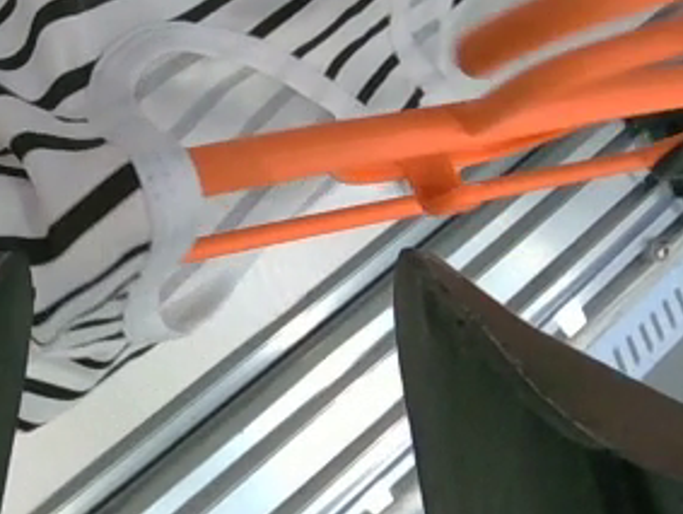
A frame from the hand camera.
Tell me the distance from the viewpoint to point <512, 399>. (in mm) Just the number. 94
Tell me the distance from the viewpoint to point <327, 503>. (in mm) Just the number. 424
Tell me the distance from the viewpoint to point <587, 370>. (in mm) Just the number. 101
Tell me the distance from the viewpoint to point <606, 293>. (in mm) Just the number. 507
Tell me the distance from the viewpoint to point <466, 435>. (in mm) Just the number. 111
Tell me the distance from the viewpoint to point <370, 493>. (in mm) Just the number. 437
